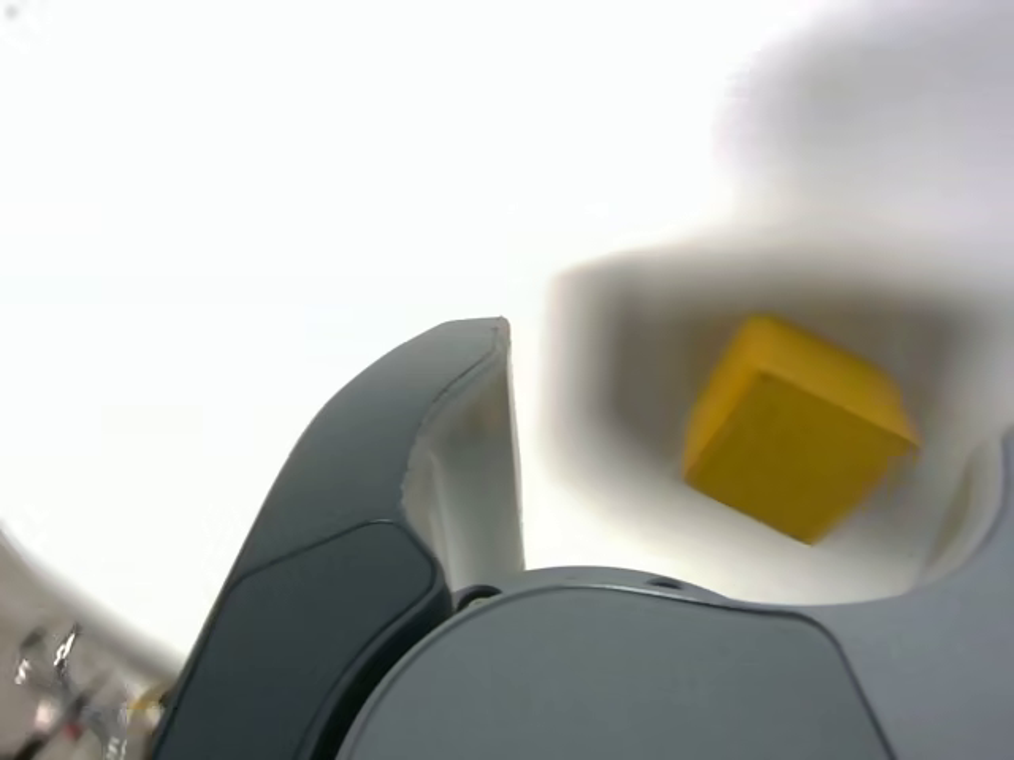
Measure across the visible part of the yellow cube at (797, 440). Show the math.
Physical size ≈ 5.4 cm
Edge pixels: (759, 519), (843, 350)
Size in pixels = √((843 - 759)² + (519 - 350)²) = 189 px
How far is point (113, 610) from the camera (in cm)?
39.3
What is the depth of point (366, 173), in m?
0.20
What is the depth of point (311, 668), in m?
0.06
